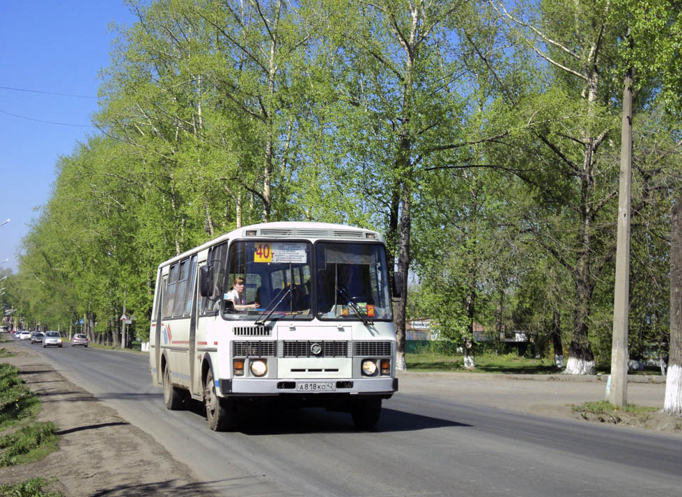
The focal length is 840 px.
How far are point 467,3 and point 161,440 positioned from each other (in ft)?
86.4

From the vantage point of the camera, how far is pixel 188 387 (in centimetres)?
1509

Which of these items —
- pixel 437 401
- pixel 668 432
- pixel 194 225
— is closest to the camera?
pixel 668 432

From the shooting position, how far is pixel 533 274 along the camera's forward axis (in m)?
34.6

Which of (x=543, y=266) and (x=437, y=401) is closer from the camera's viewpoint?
(x=437, y=401)

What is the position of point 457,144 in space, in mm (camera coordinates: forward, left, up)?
(33515, -4666, 4178)

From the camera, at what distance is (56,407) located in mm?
17567

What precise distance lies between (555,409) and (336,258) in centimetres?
908

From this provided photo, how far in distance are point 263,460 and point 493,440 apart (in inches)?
155

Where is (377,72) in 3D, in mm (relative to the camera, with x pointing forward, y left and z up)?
(33760, -1493, 7115)

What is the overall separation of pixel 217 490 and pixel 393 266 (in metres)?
29.1

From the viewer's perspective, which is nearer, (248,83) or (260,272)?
(260,272)

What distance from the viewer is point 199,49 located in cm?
4169

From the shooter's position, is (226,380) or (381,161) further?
(381,161)

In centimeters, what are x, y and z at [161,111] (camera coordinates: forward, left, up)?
(4774, 1026, 784)

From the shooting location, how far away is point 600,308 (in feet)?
112

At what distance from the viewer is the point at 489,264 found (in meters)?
34.3

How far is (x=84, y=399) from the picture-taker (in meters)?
19.6

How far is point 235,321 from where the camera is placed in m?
12.4

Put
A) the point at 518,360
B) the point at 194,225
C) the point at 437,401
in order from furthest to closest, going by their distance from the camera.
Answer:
the point at 518,360
the point at 194,225
the point at 437,401

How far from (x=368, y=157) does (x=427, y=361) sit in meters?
27.4

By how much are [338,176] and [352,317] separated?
21104 mm

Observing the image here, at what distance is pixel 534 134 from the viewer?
3335cm
